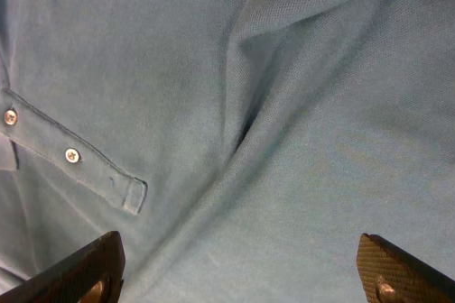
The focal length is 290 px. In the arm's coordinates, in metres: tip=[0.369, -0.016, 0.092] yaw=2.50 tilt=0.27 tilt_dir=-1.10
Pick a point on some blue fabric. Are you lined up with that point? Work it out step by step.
Blue fabric: at (307, 109)
Going straight down, the gripper lands at: (287, 146)
Gap right in the picture ~ 0.011 m
Gap up in the picture ~ 0.025 m
Picture right, in the arm's axes = (cos(yaw), sin(yaw)) = (cos(2.50), sin(2.50)) = (-0.801, 0.598)
Picture up, in the arm's axes = (-sin(yaw), cos(yaw)) = (-0.598, -0.801)
Move = gap right * picture right + gap up * picture up = 0.011 * (-0.801, 0.598) + 0.025 * (-0.598, -0.801) = (-0.024, -0.013) m
New position = tip + move = (0.369, -0.016) + (-0.024, -0.013) = (0.345, -0.029) m
Length of the move = sqrt((-0.024)**2 + (-0.013)**2) = 0.027 m
Lined up (within 0.02 m)? 0.027 >= 0.02, so no
